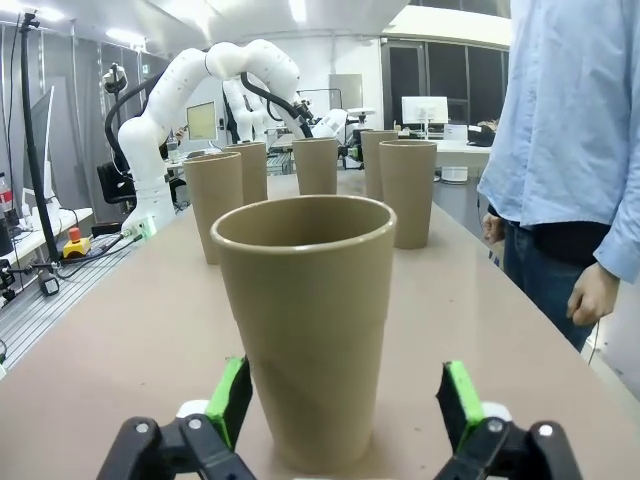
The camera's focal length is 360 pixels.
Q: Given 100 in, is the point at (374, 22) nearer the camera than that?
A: Nope
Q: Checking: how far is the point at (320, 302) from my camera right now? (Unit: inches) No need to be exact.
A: 6 in
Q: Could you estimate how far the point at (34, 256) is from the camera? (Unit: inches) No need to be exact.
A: 35 in
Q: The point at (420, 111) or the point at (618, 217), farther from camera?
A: The point at (420, 111)
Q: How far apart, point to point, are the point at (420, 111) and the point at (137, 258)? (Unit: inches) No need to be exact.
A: 208 in
